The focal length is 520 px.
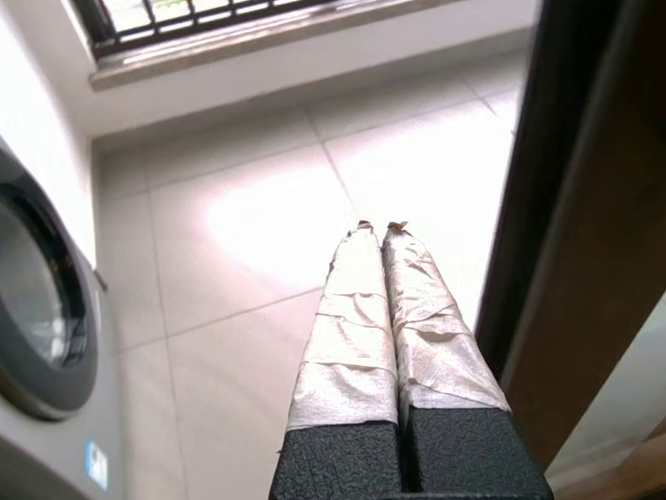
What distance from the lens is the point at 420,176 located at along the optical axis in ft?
5.656

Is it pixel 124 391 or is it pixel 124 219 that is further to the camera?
pixel 124 219

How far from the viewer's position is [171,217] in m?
1.695

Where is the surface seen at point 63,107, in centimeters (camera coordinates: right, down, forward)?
(-85.2, -45.0, 166.9)

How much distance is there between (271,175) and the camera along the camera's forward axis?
178.6 cm

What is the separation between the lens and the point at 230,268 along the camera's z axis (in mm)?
1527

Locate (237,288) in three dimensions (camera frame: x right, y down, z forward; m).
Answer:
(-0.267, 0.108, 1.470)

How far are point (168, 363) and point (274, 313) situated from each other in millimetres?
298

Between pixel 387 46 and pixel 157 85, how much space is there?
852mm

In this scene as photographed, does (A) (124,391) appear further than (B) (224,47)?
No

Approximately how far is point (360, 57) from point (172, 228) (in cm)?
95.9

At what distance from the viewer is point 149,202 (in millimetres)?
1749

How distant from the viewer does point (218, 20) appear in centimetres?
185.4

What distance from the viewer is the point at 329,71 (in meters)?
2.007

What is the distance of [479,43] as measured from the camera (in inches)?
83.64

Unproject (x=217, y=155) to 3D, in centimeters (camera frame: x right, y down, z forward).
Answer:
(-41.0, -33.4, 188.1)

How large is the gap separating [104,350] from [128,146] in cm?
99.1

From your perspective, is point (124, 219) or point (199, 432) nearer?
point (199, 432)

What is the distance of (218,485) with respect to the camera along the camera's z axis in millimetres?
1105

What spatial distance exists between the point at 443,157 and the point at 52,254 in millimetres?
1227

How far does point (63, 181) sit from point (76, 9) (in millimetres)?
652
